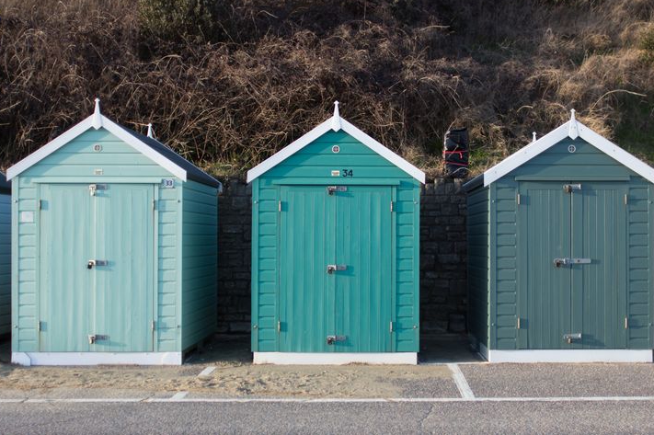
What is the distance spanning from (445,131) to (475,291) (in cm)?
520

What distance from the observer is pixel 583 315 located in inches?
328

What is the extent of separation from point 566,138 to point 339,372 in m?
3.93

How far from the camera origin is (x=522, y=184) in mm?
8382

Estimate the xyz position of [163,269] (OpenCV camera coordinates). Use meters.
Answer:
(-1.98, 0.63, 8.30)

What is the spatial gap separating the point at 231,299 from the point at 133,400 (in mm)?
4036

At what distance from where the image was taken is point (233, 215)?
10.7 metres

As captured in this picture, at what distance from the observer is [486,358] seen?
863 centimetres

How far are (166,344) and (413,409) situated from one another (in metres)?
3.38

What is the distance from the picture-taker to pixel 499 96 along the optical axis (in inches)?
570

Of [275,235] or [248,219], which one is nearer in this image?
[275,235]

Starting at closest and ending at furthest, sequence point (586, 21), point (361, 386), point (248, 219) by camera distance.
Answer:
1. point (361, 386)
2. point (248, 219)
3. point (586, 21)

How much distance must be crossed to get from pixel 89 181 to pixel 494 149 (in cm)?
781

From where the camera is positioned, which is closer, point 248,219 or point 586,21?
point 248,219

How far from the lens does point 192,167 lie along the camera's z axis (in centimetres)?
955

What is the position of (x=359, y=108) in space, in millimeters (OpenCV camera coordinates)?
(625, -2107, 13342)

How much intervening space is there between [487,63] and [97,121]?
1034 cm

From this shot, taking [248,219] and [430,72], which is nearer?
[248,219]

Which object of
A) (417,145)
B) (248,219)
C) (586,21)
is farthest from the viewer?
(586,21)

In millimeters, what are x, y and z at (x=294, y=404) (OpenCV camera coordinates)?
(-306, 1772, 6526)

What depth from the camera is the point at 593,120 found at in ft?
44.7

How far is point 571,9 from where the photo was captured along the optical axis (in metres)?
18.7

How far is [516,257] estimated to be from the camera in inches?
329
